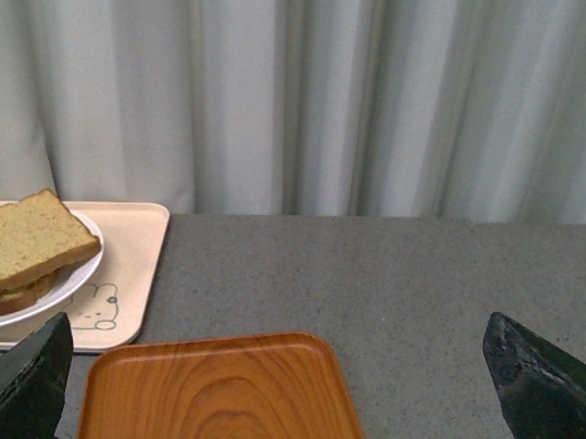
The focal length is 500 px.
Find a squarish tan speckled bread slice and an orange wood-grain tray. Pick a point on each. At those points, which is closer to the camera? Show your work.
Squarish tan speckled bread slice: pixel (4, 247), depth ~ 48.7 cm
Orange wood-grain tray: pixel (244, 420), depth ~ 40.0 cm
Comparison: 40.0 < 48.7
Answer: orange wood-grain tray
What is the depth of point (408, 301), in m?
0.531
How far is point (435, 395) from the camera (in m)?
0.425
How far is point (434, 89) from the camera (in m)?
0.605
